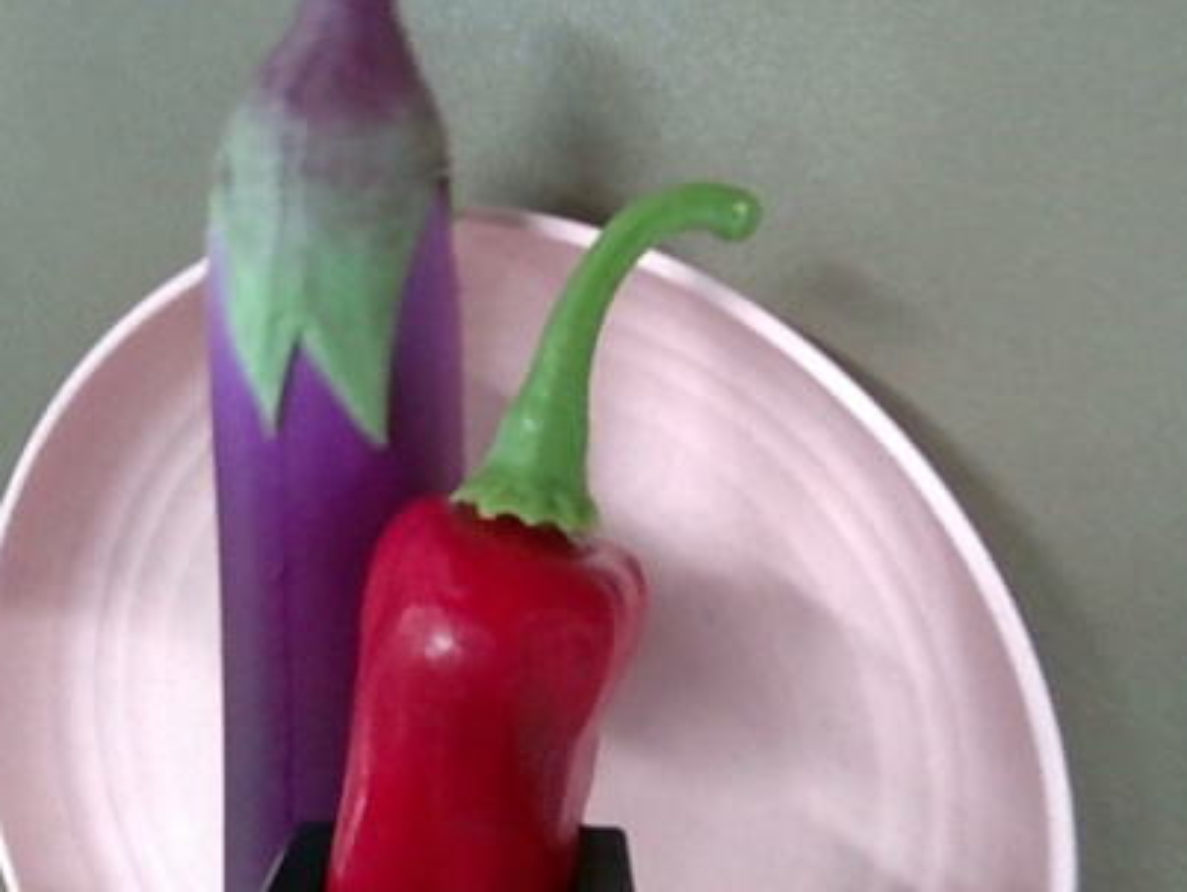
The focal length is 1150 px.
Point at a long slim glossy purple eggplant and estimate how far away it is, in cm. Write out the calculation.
Position in the image: (329, 435)
Opposite edges: (211, 392), (459, 392)
Apparent size = 459 − 211 = 248 px
Real size ≈ 3.3 cm
Depth = focal length × real size / apparent size = 1150 × 3.3 / 248 = 15.3 cm
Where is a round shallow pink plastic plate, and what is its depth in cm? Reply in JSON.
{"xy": [845, 728], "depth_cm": 18.5}
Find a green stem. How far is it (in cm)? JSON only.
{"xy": [553, 420], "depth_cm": 14.0}
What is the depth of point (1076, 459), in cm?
17.3
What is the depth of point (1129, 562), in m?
0.17
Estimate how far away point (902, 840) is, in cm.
18.2
